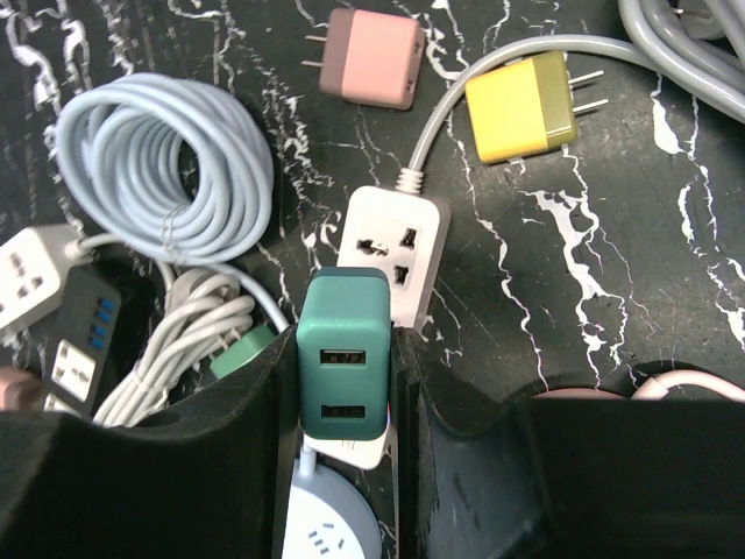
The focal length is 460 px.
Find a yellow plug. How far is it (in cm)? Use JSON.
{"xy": [530, 106], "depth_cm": 20.6}
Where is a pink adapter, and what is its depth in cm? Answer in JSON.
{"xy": [369, 56], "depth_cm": 22.4}
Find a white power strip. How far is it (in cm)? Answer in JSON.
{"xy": [396, 250], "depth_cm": 23.4}
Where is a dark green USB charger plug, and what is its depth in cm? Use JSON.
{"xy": [343, 349], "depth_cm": 12.9}
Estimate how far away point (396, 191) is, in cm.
23.8
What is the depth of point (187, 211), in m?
0.26
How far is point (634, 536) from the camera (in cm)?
3.4
